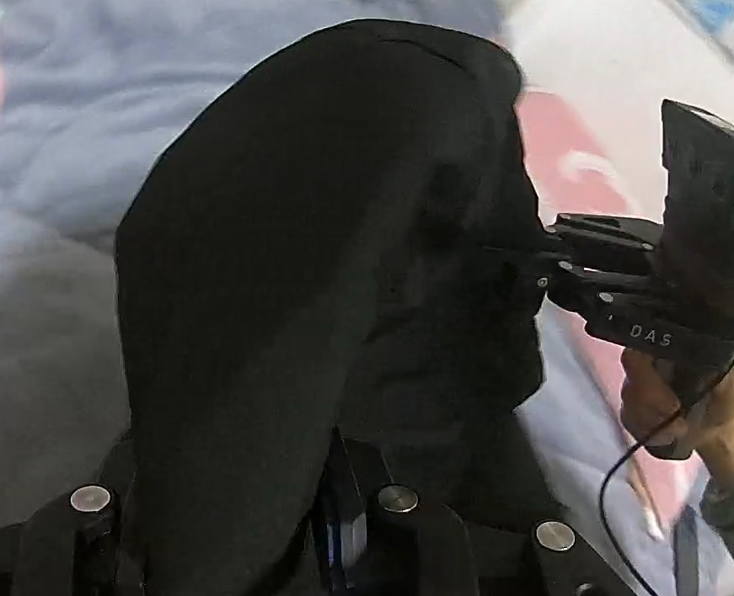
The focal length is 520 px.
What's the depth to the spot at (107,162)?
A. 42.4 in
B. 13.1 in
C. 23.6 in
B.
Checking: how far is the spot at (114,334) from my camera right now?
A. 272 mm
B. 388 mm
A.
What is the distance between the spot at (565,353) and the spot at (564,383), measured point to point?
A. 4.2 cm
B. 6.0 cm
B.
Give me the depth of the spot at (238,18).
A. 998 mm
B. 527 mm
B.
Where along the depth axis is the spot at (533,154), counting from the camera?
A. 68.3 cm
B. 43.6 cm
A.
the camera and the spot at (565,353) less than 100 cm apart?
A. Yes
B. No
A.
